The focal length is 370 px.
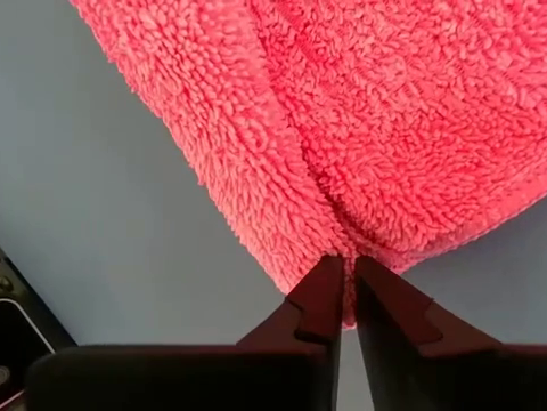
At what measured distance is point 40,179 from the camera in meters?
0.180

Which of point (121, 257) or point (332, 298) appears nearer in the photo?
point (332, 298)

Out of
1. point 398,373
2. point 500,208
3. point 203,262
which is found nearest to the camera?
point 398,373

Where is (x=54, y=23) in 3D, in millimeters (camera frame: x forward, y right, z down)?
(151, -85, -70)

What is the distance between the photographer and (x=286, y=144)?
0.105 m

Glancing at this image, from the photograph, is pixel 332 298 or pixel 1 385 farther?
pixel 1 385

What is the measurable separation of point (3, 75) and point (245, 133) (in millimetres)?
134

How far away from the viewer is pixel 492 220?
8.9 centimetres

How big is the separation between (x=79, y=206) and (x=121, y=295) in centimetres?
4.4

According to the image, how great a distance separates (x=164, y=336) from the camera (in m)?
0.167

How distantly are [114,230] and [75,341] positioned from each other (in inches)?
3.04

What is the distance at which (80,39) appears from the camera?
147 mm

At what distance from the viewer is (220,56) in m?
0.104

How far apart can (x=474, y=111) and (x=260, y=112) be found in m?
0.057

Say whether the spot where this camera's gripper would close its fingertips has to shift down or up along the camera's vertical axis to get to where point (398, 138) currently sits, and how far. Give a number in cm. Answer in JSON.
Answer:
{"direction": "up", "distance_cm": 3.7}

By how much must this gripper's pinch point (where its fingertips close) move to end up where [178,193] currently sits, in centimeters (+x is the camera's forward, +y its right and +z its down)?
(3.5, -5.7, -2.3)

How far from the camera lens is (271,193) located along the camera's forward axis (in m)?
0.107

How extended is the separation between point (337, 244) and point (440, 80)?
5.1 centimetres

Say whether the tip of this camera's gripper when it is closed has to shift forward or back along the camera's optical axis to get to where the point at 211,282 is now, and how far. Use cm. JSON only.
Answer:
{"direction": "forward", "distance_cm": 3.8}

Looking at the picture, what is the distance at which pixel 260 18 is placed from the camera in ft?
0.347

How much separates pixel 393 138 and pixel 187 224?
0.276 ft

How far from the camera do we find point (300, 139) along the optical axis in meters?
0.106

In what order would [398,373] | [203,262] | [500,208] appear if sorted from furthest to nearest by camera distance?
[203,262] > [500,208] > [398,373]

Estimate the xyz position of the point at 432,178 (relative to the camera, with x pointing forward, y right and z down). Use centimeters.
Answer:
(9.6, 4.3, -0.7)

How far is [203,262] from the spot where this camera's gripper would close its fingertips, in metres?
0.061

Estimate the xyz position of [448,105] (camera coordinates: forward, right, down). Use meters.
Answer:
(0.090, 0.045, -0.025)

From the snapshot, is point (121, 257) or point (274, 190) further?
point (121, 257)
